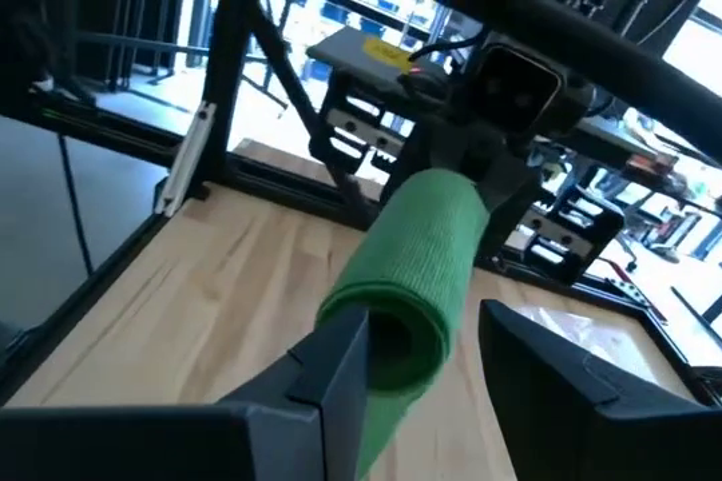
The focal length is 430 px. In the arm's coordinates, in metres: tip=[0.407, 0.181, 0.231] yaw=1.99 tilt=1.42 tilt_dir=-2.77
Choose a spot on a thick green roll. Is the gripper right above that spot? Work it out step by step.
Thick green roll: at (404, 278)
Going straight down, the gripper lands at: (430, 315)
Error right in the picture: about -0.009 m
Error up in the picture: about 0.003 m
Picture right, in the arm's axes = (cos(yaw), sin(yaw)) = (cos(1.99), sin(1.99)) = (-0.407, 0.913)
Picture up, in the arm's axes = (-sin(yaw), cos(yaw)) = (-0.913, -0.407)
Move = error right * picture right + error up * picture up = -0.009 * (-0.407, 0.913) + 0.003 * (-0.913, -0.407) = (0.001, -0.009) m
Target = tip + move = (0.407, 0.181) + (0.001, -0.009) = (0.408, 0.172) m
Length of the move = sqrt(0.001^2 + (-0.009)^2) = 0.009 m
Lined up (within 0.02 m)? 0.009 < 0.02, so yes
